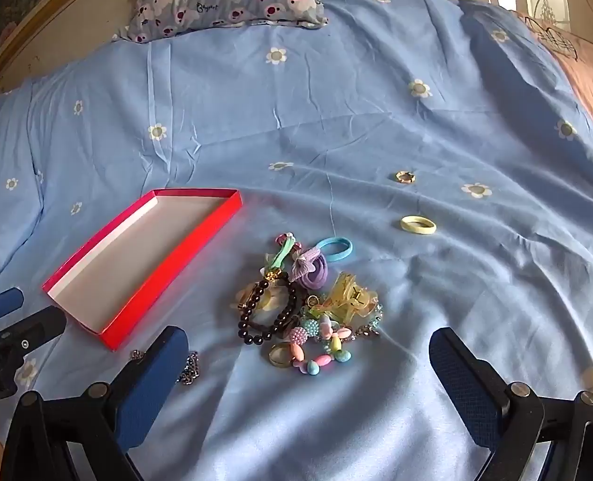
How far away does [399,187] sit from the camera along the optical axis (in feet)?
1.259

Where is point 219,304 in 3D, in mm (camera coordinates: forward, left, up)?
(268, 74, -62)

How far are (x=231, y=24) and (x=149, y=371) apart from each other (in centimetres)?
75.6

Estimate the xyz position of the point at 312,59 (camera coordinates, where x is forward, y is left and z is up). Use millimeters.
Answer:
(545, -31, 399)

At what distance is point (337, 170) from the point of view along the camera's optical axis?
0.458 meters

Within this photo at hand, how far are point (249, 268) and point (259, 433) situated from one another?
184 mm

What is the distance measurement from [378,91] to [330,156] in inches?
7.64

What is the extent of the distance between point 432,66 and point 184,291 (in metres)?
0.629

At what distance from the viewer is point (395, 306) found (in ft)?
0.728

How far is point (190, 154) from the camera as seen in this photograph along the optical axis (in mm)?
591

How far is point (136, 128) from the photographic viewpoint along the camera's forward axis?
22.89 inches

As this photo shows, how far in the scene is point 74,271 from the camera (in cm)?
35.5

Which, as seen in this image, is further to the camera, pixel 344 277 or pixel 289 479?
pixel 344 277

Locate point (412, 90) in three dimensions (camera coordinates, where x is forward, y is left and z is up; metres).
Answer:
(0.491, -0.230, 0.304)

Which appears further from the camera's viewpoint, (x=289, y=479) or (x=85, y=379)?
(x=85, y=379)

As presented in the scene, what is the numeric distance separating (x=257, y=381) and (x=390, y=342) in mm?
99

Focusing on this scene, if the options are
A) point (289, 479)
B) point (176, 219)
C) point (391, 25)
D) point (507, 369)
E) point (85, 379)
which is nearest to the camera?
point (289, 479)

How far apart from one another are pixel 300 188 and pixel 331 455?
0.352m

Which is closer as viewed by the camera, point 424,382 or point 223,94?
point 424,382

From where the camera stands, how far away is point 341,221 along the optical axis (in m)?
0.329

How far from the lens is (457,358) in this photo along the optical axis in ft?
0.256

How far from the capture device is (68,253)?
445mm

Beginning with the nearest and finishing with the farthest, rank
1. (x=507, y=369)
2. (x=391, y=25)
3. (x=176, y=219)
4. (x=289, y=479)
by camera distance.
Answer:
(x=289, y=479), (x=507, y=369), (x=176, y=219), (x=391, y=25)
